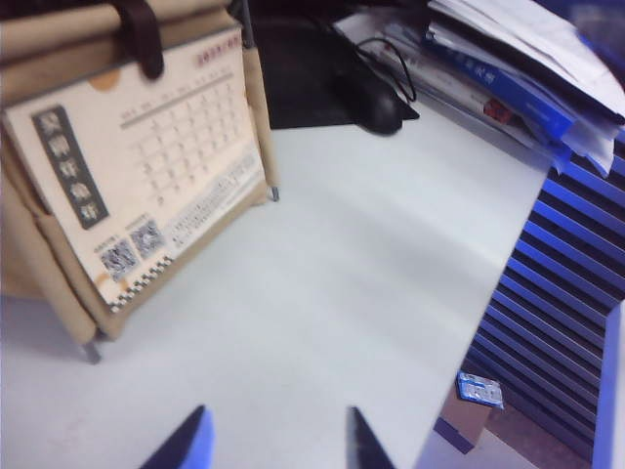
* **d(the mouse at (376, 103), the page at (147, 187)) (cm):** 32
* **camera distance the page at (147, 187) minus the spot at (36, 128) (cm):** 6
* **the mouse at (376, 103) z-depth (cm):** 50
